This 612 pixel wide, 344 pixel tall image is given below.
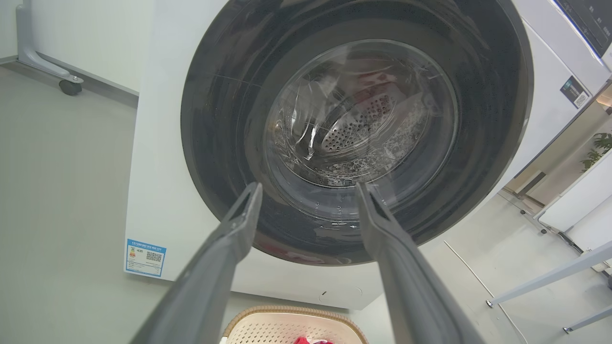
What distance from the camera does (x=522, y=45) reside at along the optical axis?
257 millimetres

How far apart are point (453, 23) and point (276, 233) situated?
393mm

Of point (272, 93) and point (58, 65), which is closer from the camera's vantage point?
point (272, 93)

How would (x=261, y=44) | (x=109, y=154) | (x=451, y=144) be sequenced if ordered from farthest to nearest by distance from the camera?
(x=109, y=154) > (x=451, y=144) > (x=261, y=44)

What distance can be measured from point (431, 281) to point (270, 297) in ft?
2.09

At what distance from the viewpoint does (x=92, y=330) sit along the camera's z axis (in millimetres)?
390

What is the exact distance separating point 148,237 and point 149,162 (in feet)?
0.58

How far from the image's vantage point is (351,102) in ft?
1.18

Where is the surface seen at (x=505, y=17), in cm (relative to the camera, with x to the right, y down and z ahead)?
(21.6, -17.9, 23.9)

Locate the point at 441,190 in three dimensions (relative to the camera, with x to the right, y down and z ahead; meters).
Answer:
(0.238, 0.015, 0.409)

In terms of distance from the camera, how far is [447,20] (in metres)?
0.25

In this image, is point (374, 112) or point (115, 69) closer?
point (374, 112)

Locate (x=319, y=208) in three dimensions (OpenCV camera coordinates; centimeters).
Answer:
(2.4, 4.8, 43.6)

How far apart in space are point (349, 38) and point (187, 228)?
16.21 inches

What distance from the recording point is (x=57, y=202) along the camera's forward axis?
0.50 m

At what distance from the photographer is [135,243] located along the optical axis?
1.458 feet

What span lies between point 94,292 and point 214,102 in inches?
17.87

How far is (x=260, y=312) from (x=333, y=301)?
262 millimetres

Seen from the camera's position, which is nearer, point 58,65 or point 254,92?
point 254,92

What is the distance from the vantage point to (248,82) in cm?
28.4

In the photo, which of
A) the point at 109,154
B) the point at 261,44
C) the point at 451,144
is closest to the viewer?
the point at 261,44

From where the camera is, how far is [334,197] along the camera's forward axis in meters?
0.45

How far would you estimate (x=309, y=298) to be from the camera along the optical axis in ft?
2.10
